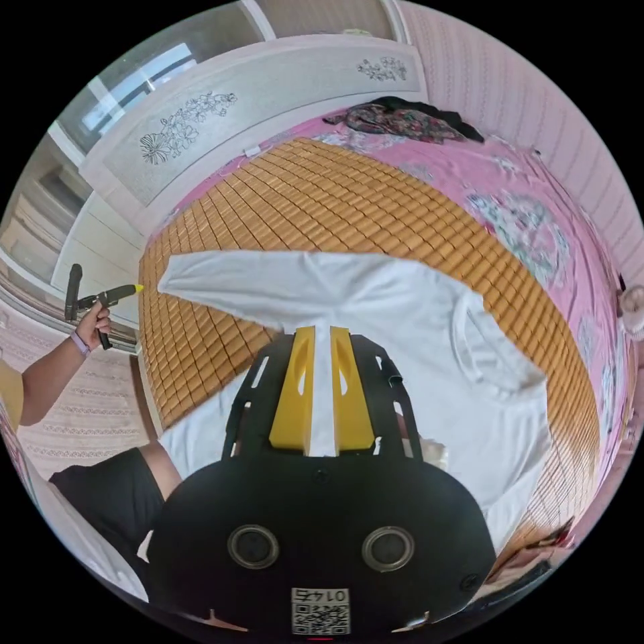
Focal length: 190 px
[request] Tell me the distance between the camera and the point at 486,402. A rough figure will do.
[reply] 0.19 m
[request] Tell me the distance between the camera and the point at 370,305. A rough figure will do.
[reply] 0.26 m
[request] Tell me the distance between the camera and the point at 411,301. A rough figure will do.
[reply] 0.25 m
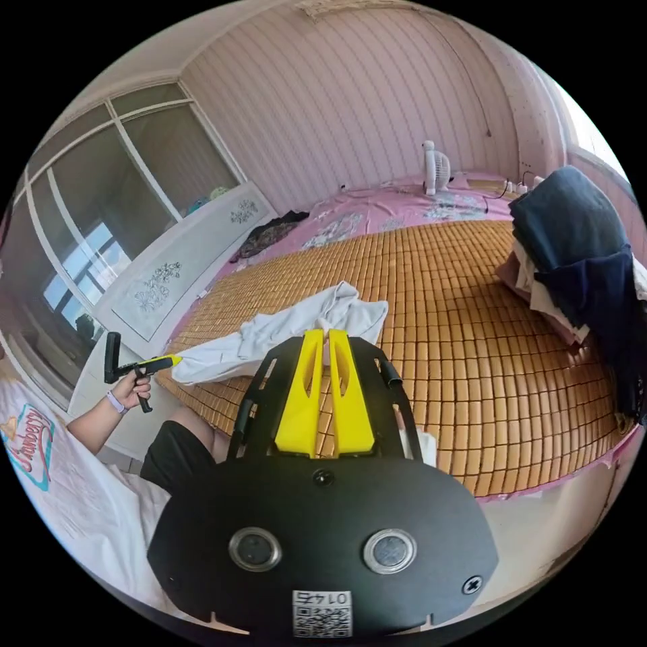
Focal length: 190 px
[request] Tell me the distance between the camera and the point at 261,195. A rough figure will do.
[reply] 1.74 m
[request] Tell me the distance between the camera and the point at 364,185. A rough figure will do.
[reply] 1.48 m
[request] Tell me the distance between the camera and the point at 251,478. A rough figure will do.
[reply] 0.04 m
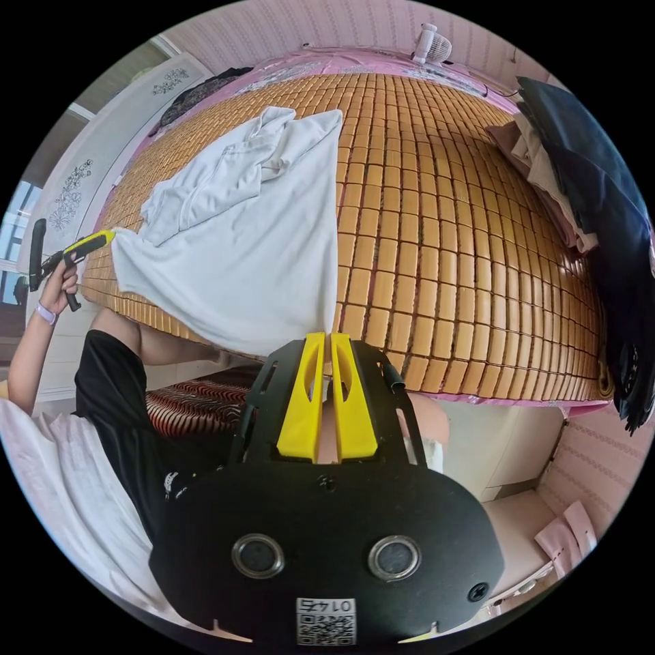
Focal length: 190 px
[request] Tell me the distance between the camera and the point at 220,425. A rough figure will do.
[reply] 0.27 m
[request] Tell me the distance between the camera and the point at 204,352. A rough figure will do.
[reply] 0.72 m
[request] Tell me the distance between the camera and the point at 241,215. A rough figure will do.
[reply] 0.23 m
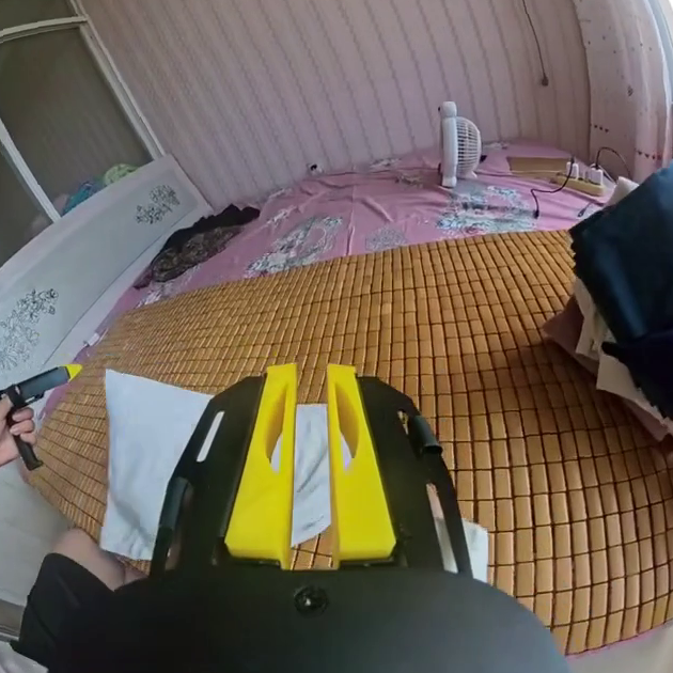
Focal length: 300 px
[request] Tell me the distance between the camera and the point at 112,528. A rough figure will do.
[reply] 0.40 m
[request] Tell me the distance between the camera and the point at 175,239. A rough figure will do.
[reply] 1.47 m
[request] Tell me the distance between the camera and the point at 100,428. A rough figure will do.
[reply] 0.64 m
